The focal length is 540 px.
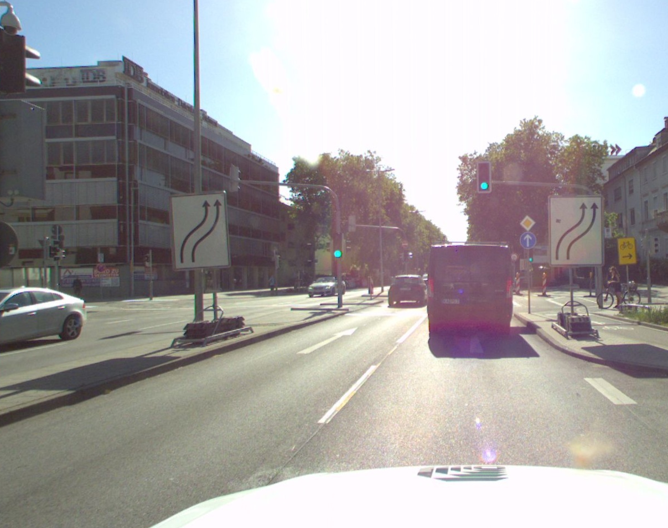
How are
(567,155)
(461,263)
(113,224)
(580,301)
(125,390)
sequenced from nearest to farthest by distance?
(125,390) < (461,263) < (580,301) < (113,224) < (567,155)

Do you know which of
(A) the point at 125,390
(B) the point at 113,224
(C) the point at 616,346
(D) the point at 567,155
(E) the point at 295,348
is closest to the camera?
(A) the point at 125,390

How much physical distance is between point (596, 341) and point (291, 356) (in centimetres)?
578

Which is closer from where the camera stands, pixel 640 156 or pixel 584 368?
pixel 584 368

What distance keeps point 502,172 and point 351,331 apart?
5230cm

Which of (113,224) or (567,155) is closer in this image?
(113,224)

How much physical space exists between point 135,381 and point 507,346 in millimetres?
6420

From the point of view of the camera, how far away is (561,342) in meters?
9.83

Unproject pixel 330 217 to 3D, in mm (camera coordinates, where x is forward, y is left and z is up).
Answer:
(71762, -171, 5987)

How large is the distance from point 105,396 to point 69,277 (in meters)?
45.0

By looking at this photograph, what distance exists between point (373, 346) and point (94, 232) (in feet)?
136

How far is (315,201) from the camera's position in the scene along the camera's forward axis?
237ft

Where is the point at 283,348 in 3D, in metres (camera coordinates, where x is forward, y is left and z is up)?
(11.32, 0.88, -1.67)

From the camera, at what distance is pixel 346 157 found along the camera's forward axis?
75.0m

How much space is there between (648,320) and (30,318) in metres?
15.7

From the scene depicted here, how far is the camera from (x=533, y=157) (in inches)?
2332

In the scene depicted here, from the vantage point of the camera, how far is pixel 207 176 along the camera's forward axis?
59527mm

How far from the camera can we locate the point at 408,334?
13.0m

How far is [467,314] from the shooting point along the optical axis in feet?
39.1

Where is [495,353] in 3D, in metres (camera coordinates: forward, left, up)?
(9.28, -2.94, -1.60)

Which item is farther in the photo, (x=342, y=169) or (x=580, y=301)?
(x=342, y=169)

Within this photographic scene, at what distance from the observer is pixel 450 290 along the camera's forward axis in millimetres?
11999

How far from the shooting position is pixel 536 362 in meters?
8.18
